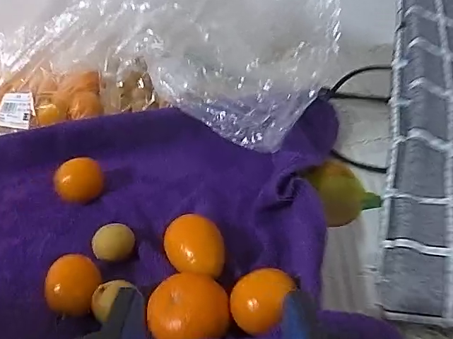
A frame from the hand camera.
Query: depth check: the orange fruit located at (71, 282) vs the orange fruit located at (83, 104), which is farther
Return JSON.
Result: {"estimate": "orange fruit located at (83, 104)"}
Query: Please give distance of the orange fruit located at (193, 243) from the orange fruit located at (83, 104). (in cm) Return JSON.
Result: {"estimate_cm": 23.9}
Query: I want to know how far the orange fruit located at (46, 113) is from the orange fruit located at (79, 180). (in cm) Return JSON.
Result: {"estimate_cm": 13.1}
